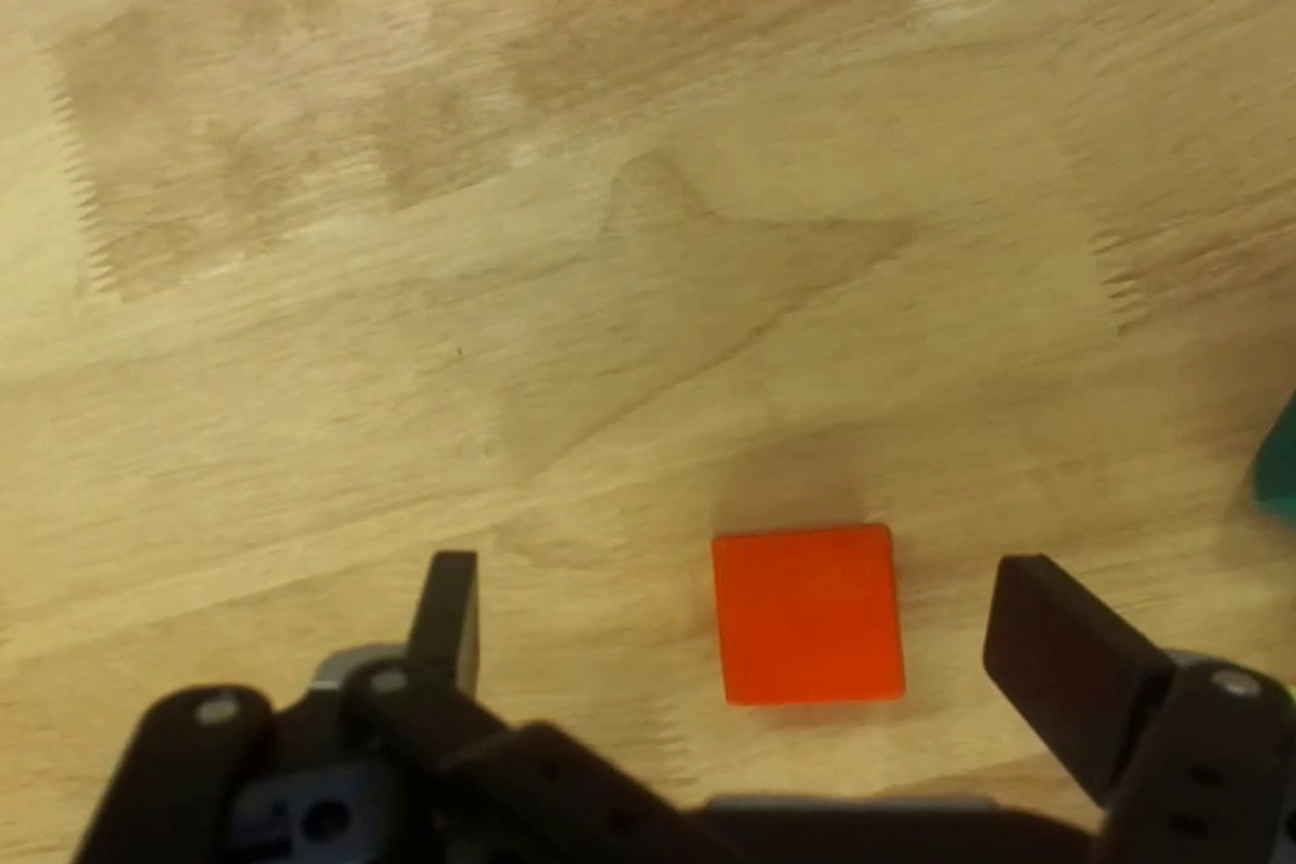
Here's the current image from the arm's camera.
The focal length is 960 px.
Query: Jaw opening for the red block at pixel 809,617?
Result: 3.3 centimeters wide.
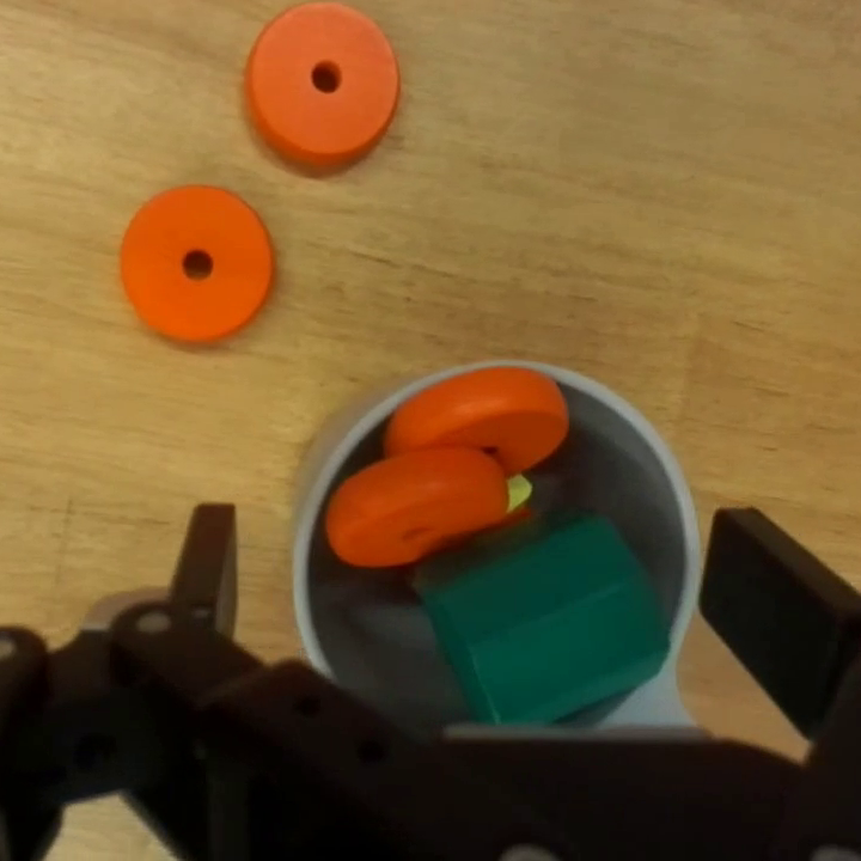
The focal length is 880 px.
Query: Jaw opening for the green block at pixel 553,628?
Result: 4.4 centimeters wide.
